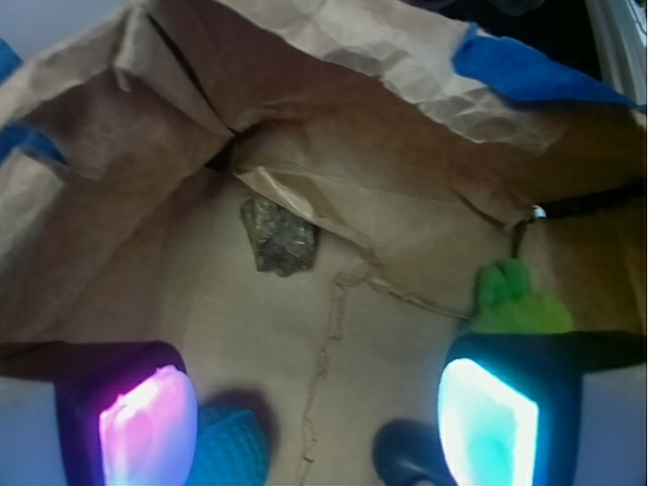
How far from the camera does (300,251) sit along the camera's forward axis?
0.14 meters

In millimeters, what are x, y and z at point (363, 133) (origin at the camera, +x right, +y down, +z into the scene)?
(27, -56, 161)

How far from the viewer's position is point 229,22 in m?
0.07

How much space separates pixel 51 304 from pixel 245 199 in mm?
92

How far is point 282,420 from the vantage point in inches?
5.66

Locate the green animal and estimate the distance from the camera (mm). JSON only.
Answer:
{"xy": [511, 301], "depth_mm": 135}

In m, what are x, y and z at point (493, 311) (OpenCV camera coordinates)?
(0.077, 0.026, 0.136)

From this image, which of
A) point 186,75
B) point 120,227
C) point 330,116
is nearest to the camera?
point 186,75

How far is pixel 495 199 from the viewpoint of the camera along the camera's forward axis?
163 mm

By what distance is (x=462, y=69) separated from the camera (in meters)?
0.07

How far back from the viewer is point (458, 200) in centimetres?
17.4

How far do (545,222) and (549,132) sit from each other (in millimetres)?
91

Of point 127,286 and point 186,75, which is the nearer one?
point 186,75

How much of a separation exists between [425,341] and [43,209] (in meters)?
0.15

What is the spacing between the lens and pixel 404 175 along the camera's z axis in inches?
6.72

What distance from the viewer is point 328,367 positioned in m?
0.15

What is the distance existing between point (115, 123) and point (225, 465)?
0.349ft

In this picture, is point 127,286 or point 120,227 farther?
point 127,286
